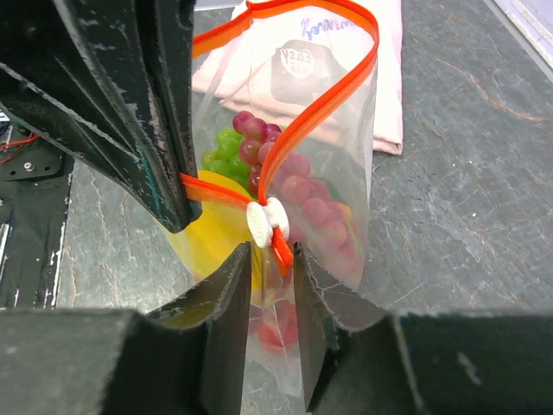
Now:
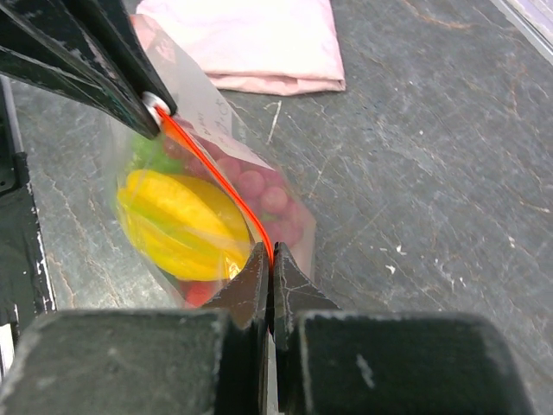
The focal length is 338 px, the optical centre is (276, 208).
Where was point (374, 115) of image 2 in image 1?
[426, 186]
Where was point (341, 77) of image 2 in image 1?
[399, 141]
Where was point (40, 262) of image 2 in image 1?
[55, 253]
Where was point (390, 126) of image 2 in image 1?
[442, 201]
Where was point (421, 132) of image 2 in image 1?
[474, 214]
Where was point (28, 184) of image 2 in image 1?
[70, 175]
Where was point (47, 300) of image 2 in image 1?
[50, 293]
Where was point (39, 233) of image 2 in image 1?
[64, 224]
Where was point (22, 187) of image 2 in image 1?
[64, 176]
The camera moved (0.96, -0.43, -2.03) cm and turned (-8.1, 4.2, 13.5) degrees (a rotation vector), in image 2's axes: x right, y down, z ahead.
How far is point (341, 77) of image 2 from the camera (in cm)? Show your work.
Same point in image 1: (399, 141)
Lens distortion: small
With the camera's turn undone = (399, 141) rotated by (8.1, -4.2, -13.5) degrees = (352, 67)
Shift in x = 352 - 341 = 11 px
Pixels from centre = 352 - 276 = 76 px
Depth = (focal length * move right - pixels from centre * move ahead) / shift = (338 * 0.96 - 76 * (-2.03)) / 11 = (324.48 - (-154.28)) / 11 = 478.76 / 11 = 43.5 cm
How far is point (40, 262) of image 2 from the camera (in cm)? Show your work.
Same point in image 1: (55, 253)
Lens distortion: small
With the camera's turn undone = (55, 253) rotated by (8.1, -4.2, -13.5) degrees = (35, 261)
Shift in x = 35 - 40 = -5 px, too small to triangulate
Depth by eye: about 37.7 cm
